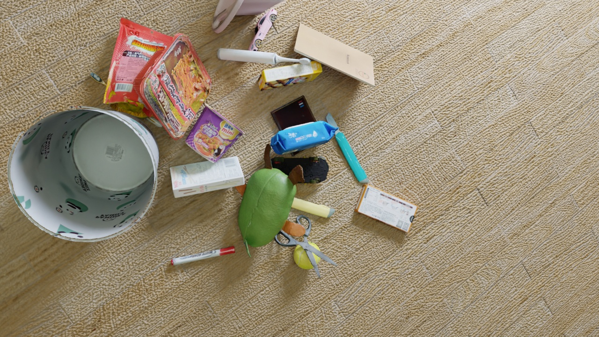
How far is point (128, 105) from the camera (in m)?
0.96
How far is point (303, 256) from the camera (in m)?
0.99
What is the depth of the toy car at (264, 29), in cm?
102.2
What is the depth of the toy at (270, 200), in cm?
96.8
